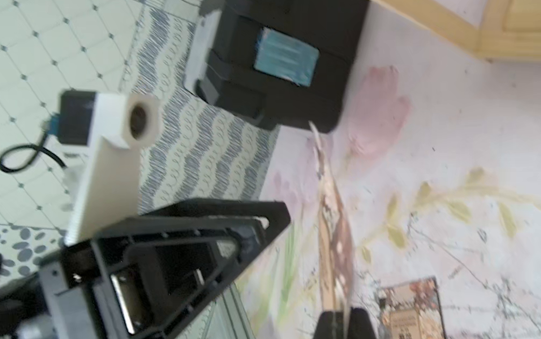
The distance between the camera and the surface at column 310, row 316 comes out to 47.4 centimeters.
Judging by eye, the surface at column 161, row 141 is 64.8 centimeters from the camera.
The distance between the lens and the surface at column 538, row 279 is 22.5 centimeters.
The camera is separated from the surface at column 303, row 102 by 44.5 centimeters.
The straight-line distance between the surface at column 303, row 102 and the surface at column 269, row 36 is 8.7 centimeters.
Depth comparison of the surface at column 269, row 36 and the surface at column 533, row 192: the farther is the surface at column 269, row 36.
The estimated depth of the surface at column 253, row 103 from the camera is 42.9 centimeters.
